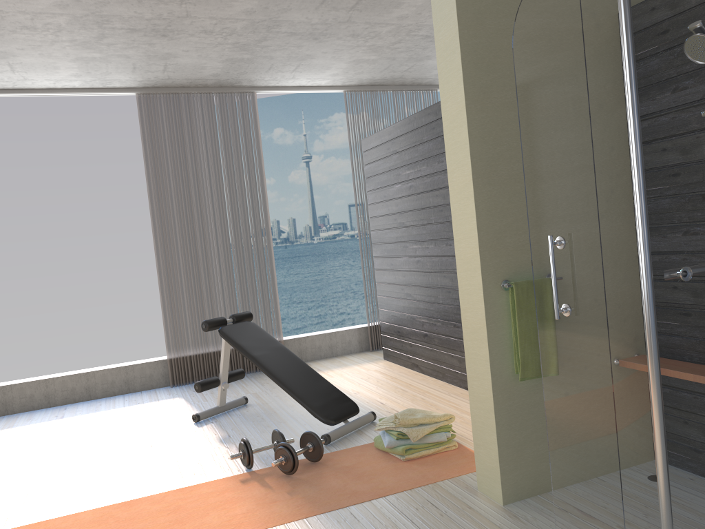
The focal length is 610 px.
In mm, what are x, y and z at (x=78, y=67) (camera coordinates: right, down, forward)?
(-2152, -1542, 4790)

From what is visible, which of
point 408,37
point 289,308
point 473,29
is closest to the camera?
point 473,29

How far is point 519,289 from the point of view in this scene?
8.54 ft

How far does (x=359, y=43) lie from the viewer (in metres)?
4.92

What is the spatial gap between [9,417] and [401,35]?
14.9 feet

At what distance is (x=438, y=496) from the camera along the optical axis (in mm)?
2809

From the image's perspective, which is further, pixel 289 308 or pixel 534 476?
pixel 289 308

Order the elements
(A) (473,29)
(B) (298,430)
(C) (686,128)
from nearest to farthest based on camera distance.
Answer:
(C) (686,128), (A) (473,29), (B) (298,430)

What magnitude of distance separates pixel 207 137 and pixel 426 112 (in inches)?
88.7

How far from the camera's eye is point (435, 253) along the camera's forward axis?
15.6 feet

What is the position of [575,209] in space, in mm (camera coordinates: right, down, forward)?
(757, -186, 2075)

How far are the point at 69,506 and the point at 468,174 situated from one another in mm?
2601

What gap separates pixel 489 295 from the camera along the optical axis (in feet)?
8.60

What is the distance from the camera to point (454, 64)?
2.62 metres

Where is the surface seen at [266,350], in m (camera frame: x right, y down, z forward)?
(-0.59, 0.60, 4.23)

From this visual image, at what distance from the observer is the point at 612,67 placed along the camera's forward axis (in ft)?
6.09

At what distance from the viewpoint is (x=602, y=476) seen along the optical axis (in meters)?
2.10

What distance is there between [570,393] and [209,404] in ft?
11.2

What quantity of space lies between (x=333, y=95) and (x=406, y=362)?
103 ft

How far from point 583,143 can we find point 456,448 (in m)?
1.97

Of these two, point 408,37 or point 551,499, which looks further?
point 408,37

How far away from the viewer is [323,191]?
35555 millimetres

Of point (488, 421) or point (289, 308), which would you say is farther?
point (289, 308)
